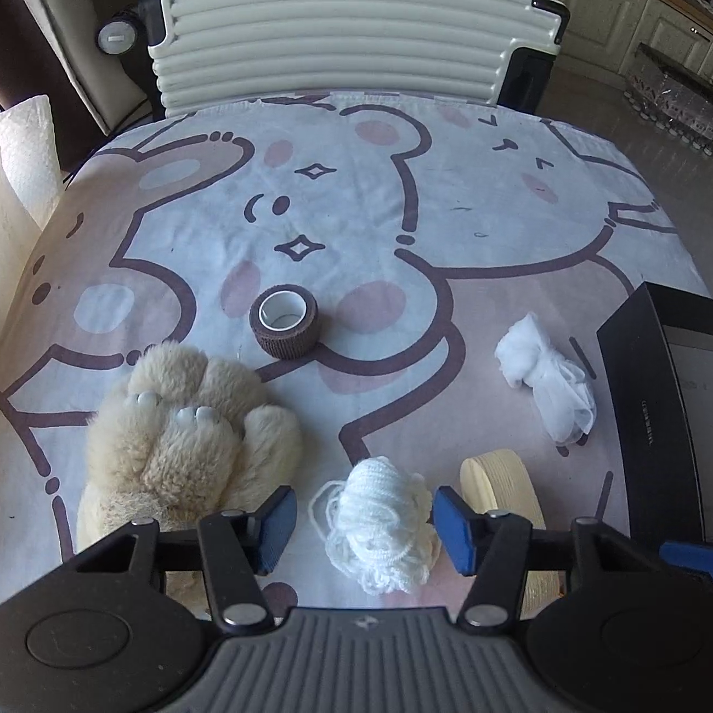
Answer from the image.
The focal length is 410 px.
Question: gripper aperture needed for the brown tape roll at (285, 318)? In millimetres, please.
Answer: The true width of the brown tape roll at (285, 318) is 41 millimetres.

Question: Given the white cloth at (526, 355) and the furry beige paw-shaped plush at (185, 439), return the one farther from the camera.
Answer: Seen from the camera, of the white cloth at (526, 355) and the furry beige paw-shaped plush at (185, 439) the further one is the white cloth.

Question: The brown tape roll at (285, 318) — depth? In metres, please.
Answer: The distance from the camera to the brown tape roll at (285, 318) is 0.243 metres.

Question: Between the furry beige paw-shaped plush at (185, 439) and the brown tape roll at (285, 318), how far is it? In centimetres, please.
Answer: The segment joining the brown tape roll at (285, 318) and the furry beige paw-shaped plush at (185, 439) has a length of 10.8 centimetres.

